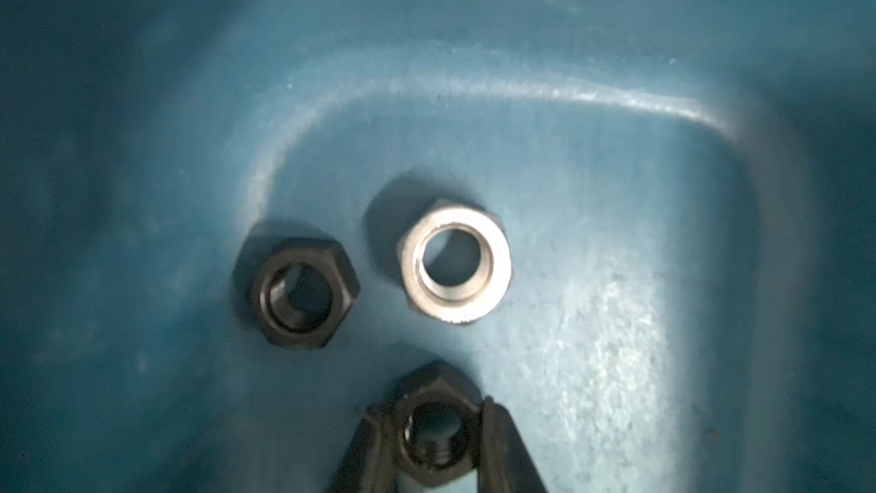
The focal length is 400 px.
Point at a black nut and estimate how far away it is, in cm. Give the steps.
Location: (307, 261)
Edge pixels: (262, 267), (344, 316)
Size in the image = √((344 - 262)² + (316 - 267)²) = 96 px
True size ≈ 2.0 cm
Depth = focal length · true size / size in the image = 400 · 2.0 / 96 = 8.3 cm
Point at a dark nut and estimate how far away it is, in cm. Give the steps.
Location: (438, 395)
Edge pixels: (393, 421), (478, 427)
Size in the image = √((478 - 393)² + (427 - 421)²) = 85 px
True size ≈ 1.9 cm
Depth = focal length · true size / size in the image = 400 · 1.9 / 85 = 8.9 cm
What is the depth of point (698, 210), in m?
0.098
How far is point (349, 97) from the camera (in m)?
0.089
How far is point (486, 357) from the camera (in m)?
0.098
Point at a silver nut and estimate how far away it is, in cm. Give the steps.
Location: (462, 303)
Edge pixels: (398, 246), (510, 280)
Size in the image = √((510 - 398)² + (280 - 246)²) = 117 px
True size ≈ 2.5 cm
Depth = focal length · true size / size in the image = 400 · 2.5 / 117 = 8.5 cm
